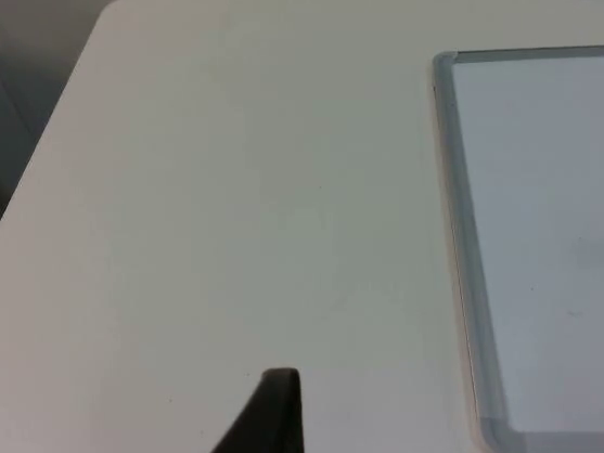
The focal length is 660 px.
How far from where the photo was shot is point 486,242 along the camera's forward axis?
0.483 metres

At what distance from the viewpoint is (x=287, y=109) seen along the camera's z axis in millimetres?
599

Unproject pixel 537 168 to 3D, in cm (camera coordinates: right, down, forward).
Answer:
(18.7, -4.6, 52.7)

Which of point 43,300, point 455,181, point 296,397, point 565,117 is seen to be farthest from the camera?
point 565,117

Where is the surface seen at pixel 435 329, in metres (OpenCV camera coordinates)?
(0.088, 0.069, 0.439)

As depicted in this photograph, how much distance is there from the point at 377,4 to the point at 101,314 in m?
0.434

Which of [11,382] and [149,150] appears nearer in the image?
[11,382]

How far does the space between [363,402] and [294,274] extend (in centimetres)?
11.0

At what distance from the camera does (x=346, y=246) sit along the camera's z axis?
490 millimetres

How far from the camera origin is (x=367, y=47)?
0.652 meters

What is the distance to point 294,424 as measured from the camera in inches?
4.00

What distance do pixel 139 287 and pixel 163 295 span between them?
0.063ft

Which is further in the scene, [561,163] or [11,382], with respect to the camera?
[561,163]

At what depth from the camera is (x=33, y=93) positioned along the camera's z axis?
0.855 meters

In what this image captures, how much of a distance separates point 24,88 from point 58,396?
54.4 cm

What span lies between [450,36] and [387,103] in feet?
0.387

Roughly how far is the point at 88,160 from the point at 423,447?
0.362 metres

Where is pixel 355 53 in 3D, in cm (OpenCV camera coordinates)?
(5.2, -16.8, 64.7)

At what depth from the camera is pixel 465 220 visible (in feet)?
1.633

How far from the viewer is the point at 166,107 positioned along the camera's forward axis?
612 mm

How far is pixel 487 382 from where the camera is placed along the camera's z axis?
16.18 inches

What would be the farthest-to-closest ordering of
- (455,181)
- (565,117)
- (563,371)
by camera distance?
(565,117) → (455,181) → (563,371)

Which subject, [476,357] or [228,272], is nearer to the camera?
[476,357]
